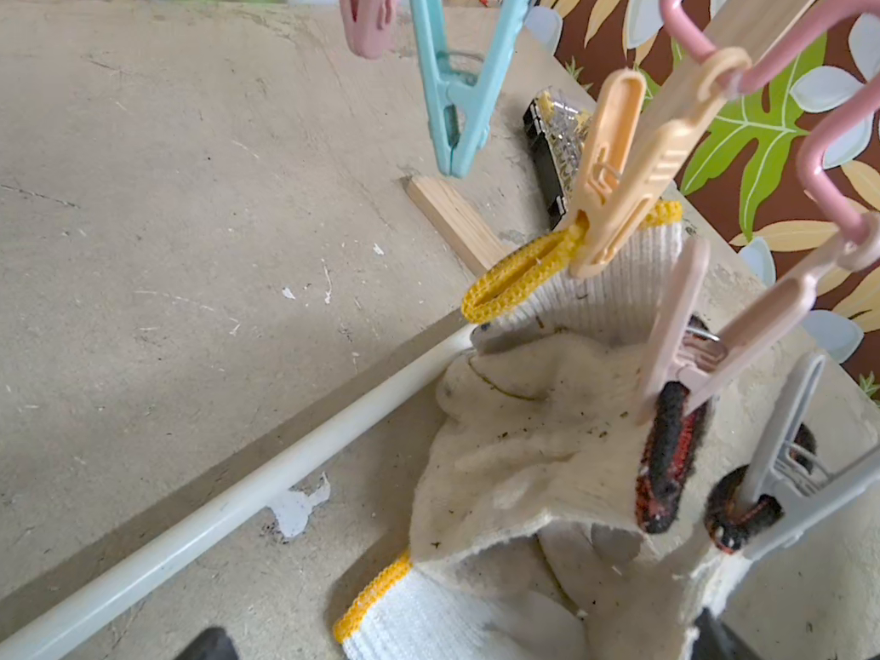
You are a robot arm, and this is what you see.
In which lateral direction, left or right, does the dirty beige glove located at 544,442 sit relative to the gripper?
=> Right.
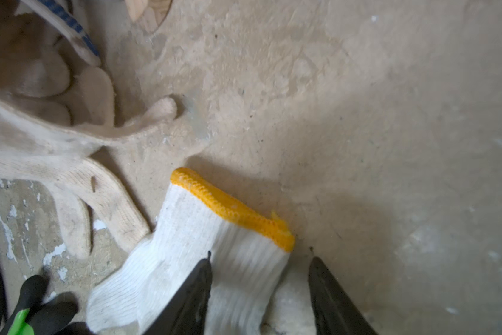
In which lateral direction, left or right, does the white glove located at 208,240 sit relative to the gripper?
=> Left.
